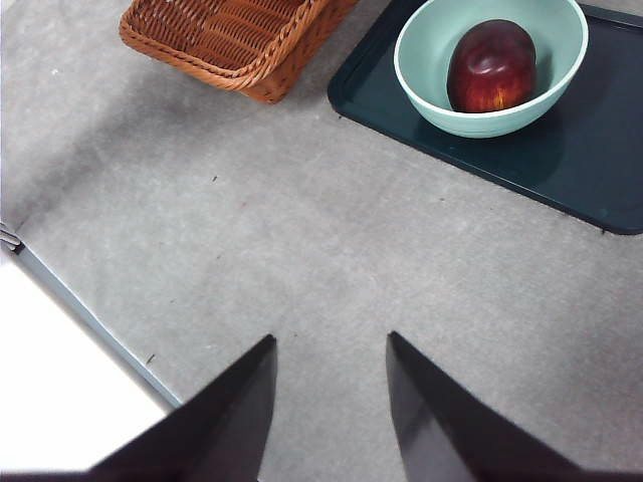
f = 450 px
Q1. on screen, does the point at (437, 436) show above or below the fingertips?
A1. below

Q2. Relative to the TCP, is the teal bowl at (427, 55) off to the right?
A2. yes

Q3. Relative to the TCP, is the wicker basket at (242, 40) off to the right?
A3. no

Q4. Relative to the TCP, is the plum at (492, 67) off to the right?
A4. yes

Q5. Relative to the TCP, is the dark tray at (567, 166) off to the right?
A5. yes

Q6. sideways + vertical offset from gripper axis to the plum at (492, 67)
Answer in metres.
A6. right 0.104 metres / up 0.069 metres

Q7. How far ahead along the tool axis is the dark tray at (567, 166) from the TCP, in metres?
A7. roughly 0.199 metres

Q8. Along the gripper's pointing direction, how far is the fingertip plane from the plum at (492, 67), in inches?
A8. roughly 8.1 inches

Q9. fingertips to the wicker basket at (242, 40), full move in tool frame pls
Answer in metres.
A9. left 0.085 metres / up 0.093 metres / forward 0.384 metres

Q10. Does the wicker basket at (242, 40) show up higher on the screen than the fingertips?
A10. yes

